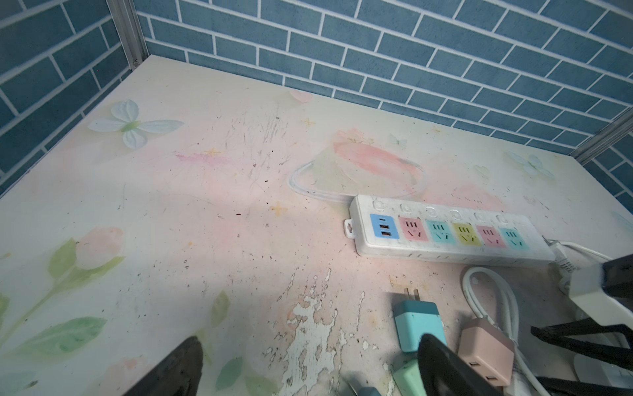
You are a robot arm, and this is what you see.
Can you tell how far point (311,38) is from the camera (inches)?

18.1

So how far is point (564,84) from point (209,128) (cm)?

80.4

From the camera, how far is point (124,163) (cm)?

29.6

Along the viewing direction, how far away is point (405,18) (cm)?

44.0

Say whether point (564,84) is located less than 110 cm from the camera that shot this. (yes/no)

Yes.

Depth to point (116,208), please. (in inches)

10.1

